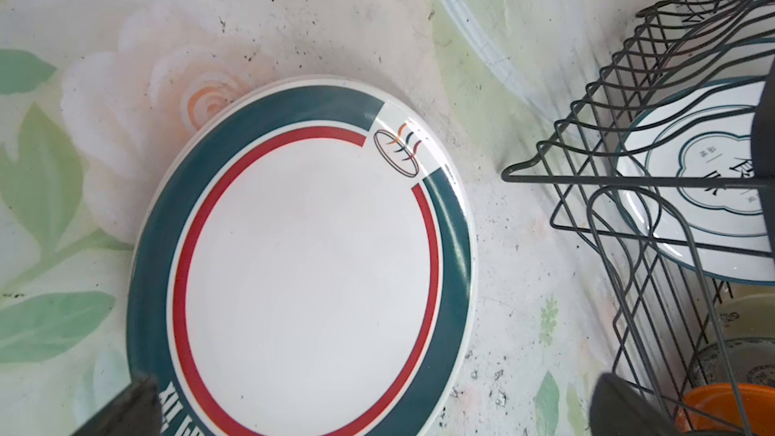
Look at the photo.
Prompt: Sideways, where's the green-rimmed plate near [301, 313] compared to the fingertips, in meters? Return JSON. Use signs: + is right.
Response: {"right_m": -0.037}

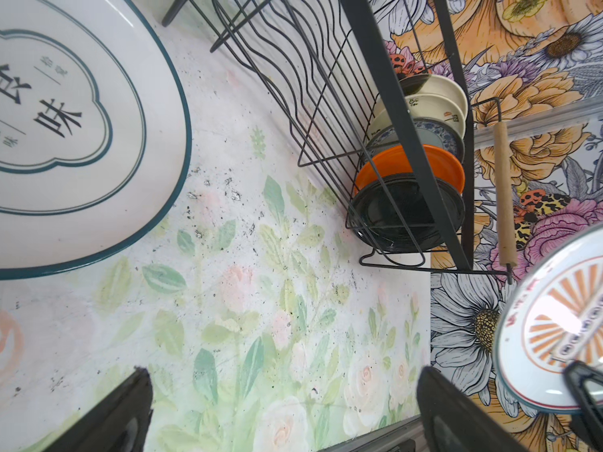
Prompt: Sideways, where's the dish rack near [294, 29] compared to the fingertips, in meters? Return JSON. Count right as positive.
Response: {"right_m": 0.017}

